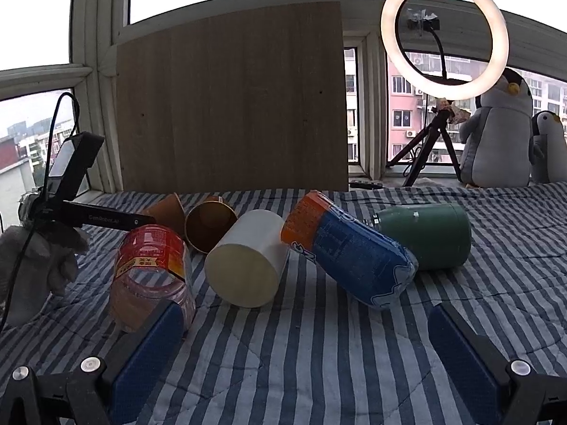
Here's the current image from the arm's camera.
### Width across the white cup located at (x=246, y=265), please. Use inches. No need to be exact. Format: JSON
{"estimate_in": 3}

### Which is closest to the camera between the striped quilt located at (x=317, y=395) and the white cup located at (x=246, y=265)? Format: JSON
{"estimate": "striped quilt"}

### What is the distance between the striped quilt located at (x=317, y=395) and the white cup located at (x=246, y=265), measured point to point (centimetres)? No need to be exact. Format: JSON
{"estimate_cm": 13}

